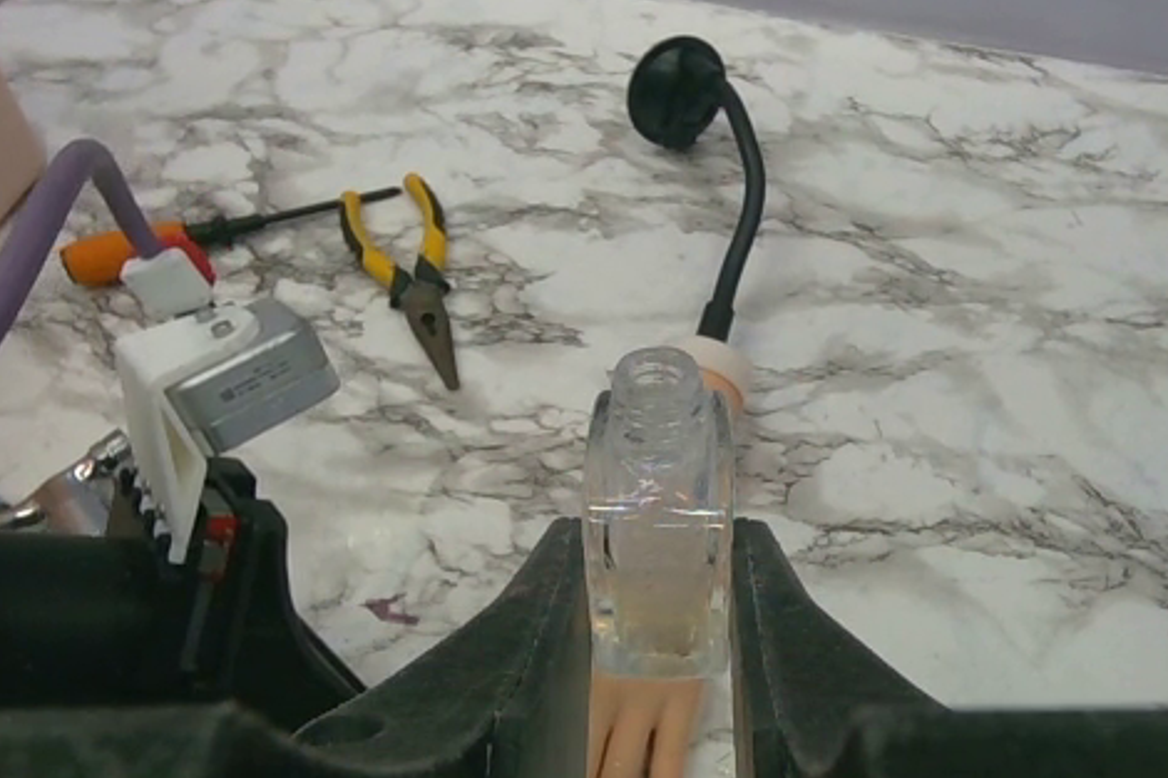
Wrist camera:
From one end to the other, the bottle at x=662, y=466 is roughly 4.7 cm.
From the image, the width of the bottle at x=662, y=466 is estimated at 2.0 cm.
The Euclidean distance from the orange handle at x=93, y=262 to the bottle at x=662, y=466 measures 53.2 cm.
